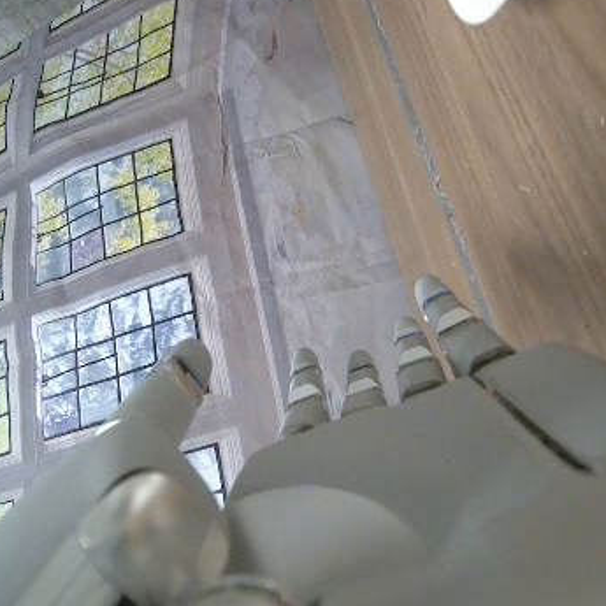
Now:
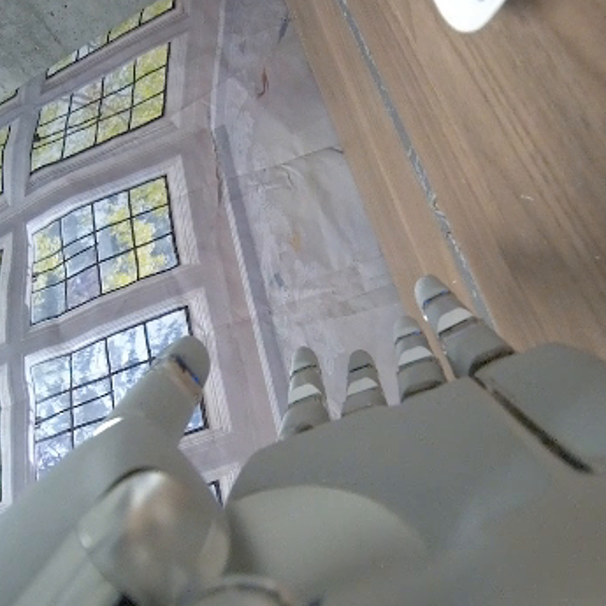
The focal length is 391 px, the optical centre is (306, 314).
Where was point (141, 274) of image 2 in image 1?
[145, 239]
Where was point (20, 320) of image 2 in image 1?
[25, 280]
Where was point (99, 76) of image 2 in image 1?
[104, 31]
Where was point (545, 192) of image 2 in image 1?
[541, 184]
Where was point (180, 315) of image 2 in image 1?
[183, 282]
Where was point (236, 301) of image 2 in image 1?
[239, 270]
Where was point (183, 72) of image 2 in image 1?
[190, 31]
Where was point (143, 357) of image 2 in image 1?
[146, 322]
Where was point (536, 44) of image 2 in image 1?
[540, 38]
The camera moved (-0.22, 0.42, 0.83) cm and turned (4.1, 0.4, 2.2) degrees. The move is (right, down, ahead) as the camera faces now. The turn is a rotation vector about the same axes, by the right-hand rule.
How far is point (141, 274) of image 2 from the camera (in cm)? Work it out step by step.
Same point in image 1: (145, 239)
Lens distortion: small, but non-square pixels can throw off triangulation
Depth by eye ~ 60.6 cm
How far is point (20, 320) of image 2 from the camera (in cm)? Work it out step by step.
Same point in image 1: (25, 280)
Lens distortion: small
Corrected for the turn = (25, 280) rotated by (-4.1, -0.4, -2.2) degrees = (21, 319)
Shift in x = 21 - 20 = 1 px, too small to triangulate
Depth by eye ~ 63.8 cm
